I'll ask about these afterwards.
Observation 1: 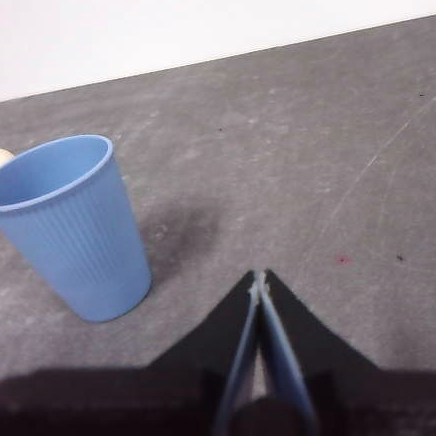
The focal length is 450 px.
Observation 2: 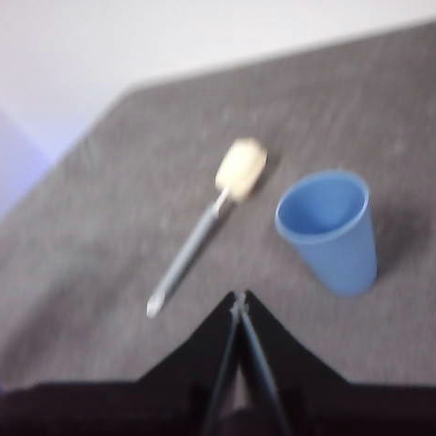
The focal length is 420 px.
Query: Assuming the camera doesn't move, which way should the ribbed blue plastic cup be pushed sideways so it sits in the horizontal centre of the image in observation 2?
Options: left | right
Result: left
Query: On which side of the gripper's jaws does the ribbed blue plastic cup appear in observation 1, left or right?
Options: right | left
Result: left
